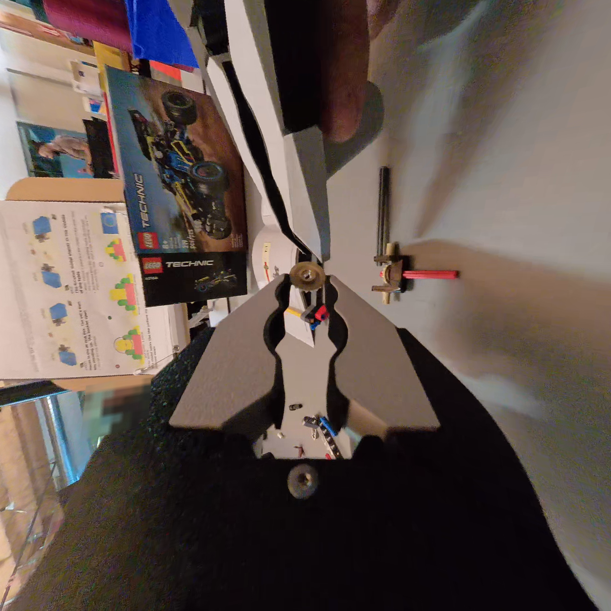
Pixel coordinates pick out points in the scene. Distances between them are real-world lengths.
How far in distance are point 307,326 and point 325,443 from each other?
12.2cm

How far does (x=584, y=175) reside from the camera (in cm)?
9.7

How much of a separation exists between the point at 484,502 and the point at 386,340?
48 millimetres

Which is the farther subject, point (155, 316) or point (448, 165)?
point (155, 316)

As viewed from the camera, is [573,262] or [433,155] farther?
[433,155]

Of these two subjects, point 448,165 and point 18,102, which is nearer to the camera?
point 448,165

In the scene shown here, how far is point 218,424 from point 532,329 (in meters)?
0.137

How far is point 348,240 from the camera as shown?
207 millimetres

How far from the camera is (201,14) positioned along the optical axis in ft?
0.330

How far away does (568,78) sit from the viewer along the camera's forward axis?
0.097 metres

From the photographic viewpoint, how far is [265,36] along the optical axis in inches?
2.90

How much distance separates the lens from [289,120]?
88mm

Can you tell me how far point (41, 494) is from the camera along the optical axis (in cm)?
487.1

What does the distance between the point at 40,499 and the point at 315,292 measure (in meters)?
7.734

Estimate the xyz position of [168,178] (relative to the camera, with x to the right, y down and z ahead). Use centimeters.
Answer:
(-16.6, -15.4, 30.9)

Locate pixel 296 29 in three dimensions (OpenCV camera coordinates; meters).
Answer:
(-0.003, -0.080, 0.075)

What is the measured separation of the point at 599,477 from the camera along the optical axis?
0.105m

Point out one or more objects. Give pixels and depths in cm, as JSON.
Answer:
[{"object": "small tan gear", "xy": [306, 275], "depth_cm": 14.4}, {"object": "red axle", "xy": [429, 274], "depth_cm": 14.8}]
